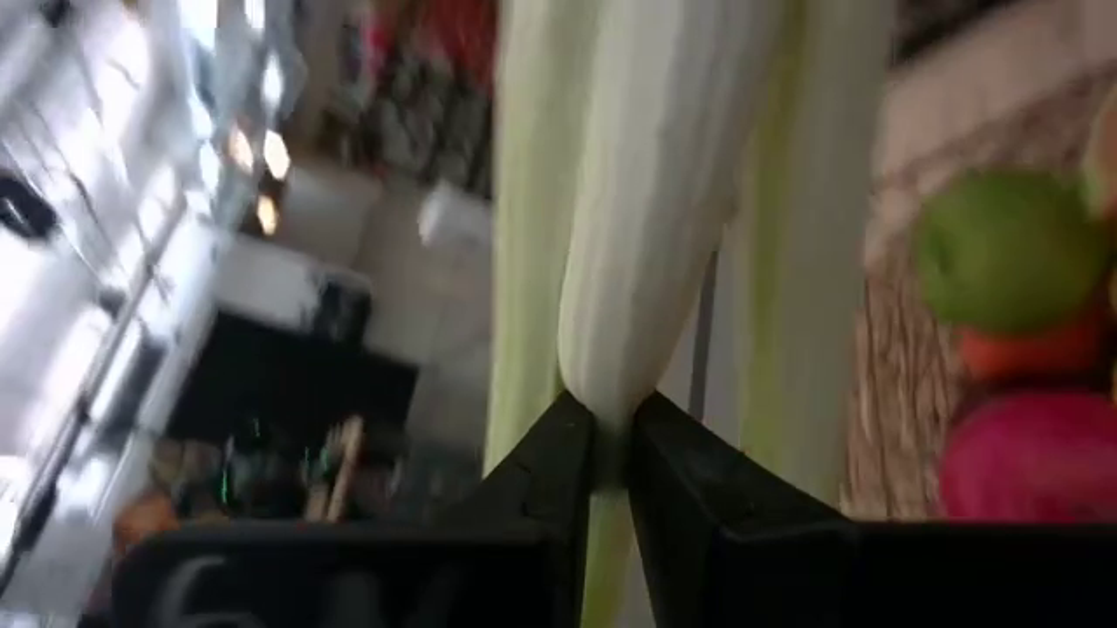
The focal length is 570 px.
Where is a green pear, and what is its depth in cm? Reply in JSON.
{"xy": [1009, 246], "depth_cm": 24.0}
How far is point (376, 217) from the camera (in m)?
4.782
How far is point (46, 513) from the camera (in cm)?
360.6
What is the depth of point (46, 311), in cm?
369.9
